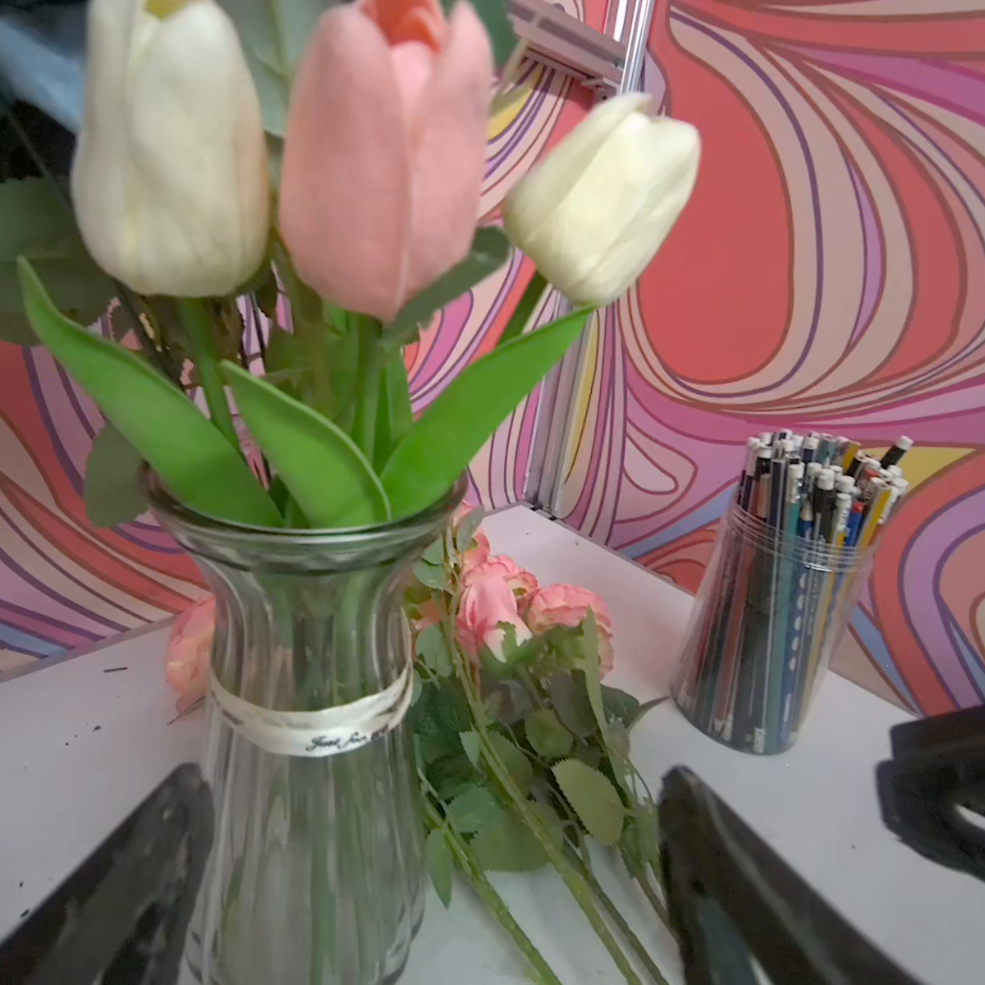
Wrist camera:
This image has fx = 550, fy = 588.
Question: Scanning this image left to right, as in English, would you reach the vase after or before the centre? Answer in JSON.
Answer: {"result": "before"}

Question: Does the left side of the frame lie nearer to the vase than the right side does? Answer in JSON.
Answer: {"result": "yes"}

